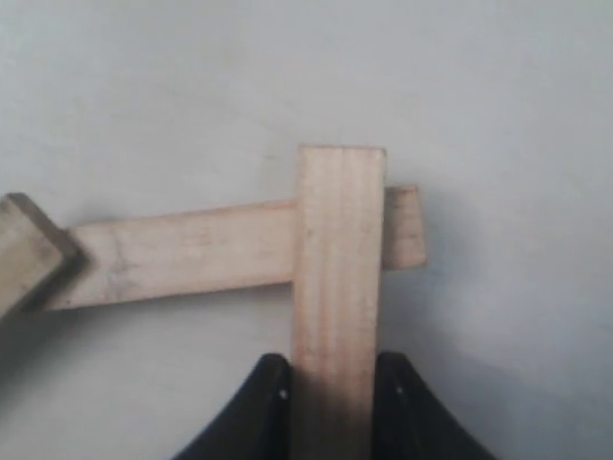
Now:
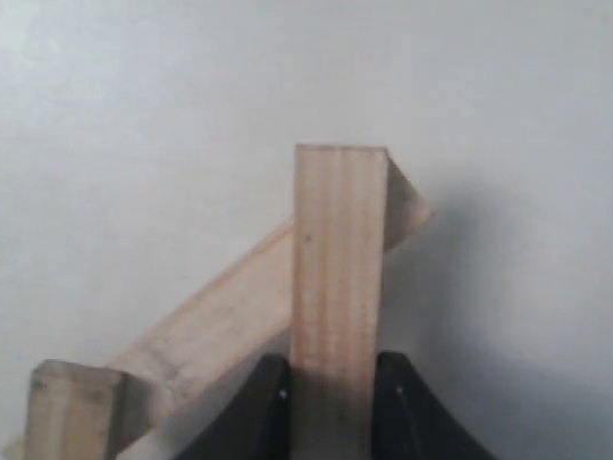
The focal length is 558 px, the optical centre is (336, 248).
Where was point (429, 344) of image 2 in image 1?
hidden
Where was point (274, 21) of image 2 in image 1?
out of view
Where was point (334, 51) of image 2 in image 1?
out of view
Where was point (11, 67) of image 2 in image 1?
out of view
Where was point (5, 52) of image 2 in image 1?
out of view
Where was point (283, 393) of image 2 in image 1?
on the gripper
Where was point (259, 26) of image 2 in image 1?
out of view
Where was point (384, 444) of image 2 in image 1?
on the gripper
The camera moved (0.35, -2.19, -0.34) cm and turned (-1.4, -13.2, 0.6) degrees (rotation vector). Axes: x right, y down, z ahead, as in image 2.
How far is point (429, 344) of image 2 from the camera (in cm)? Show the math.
Same point in image 1: hidden, so can't triangulate
Depth by eye: about 14.5 cm
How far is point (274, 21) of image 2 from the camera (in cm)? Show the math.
Same point in image 1: out of view, so can't triangulate
Depth by eye: about 14.1 cm
